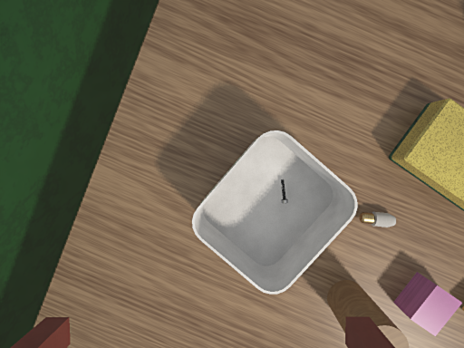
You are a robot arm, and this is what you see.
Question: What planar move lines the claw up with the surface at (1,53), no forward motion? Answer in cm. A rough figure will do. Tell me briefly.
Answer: 22 cm left and 16 cm up should do it.

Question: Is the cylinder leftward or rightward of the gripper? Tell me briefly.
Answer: right

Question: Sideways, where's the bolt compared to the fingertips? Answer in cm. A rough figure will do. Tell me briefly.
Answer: Should be 7 cm right.

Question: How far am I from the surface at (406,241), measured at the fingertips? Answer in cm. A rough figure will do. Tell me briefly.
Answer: approx 31 cm

